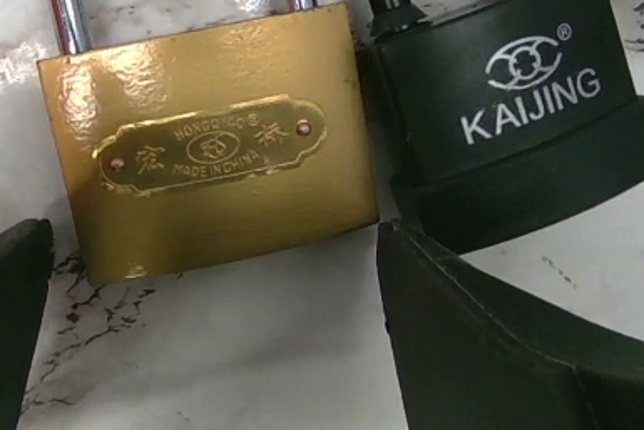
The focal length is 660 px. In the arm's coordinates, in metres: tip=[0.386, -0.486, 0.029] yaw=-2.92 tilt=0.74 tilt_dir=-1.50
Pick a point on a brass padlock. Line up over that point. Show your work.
Brass padlock: at (214, 143)
Where the gripper would land: (212, 232)
Offset right in the picture ~ 0.000 m
Offset up in the picture ~ 0.022 m
Picture right, in the arm's axes = (cos(yaw), sin(yaw)) = (cos(-2.92), sin(-2.92)) = (-0.976, -0.220)
Picture up, in the arm's axes = (-sin(yaw), cos(yaw)) = (0.220, -0.976)
Move = offset right * picture right + offset up * picture up = 0.000 * (-0.976, -0.220) + 0.022 * (0.220, -0.976) = (0.005, -0.021) m
New position = tip + move = (0.386, -0.486) + (0.005, -0.021) = (0.391, -0.507) m
Distance to move = sqrt(0.005**2 + (-0.021)**2) = 0.022 m
Lined up before moving (within 0.02 m)? 0.022 >= 0.02, so no
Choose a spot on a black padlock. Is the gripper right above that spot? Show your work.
Black padlock: at (512, 112)
Where the gripper would land: (212, 232)
Offset right in the picture ~ 0.061 m
Offset up in the picture ~ 0.028 m
Picture right, in the arm's axes = (cos(yaw), sin(yaw)) = (cos(-2.92), sin(-2.92)) = (-0.976, -0.220)
Picture up, in the arm's axes = (-sin(yaw), cos(yaw)) = (0.220, -0.976)
Move = offset right * picture right + offset up * picture up = 0.061 * (-0.976, -0.220) + 0.028 * (0.220, -0.976) = (-0.053, -0.041) m
New position = tip + move = (0.386, -0.486) + (-0.053, -0.041) = (0.333, -0.527) m
Distance to move = sqrt((-0.053)**2 + (-0.041)**2) = 0.067 m
Lined up (within 0.02 m)? 0.067 >= 0.02, so no
